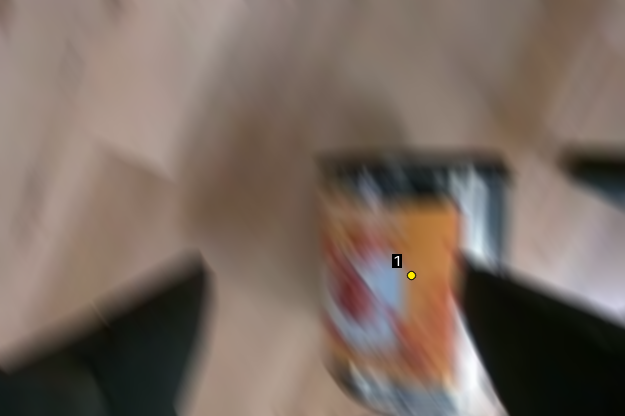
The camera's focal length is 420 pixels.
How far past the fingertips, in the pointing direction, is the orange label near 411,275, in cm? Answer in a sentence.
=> Along where the gripper points, the separation between its tips and the orange label near 411,275 is 3.3 cm.
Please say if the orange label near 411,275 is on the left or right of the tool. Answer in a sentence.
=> To bring the tool in line with the orange label near 411,275, nudge it right.
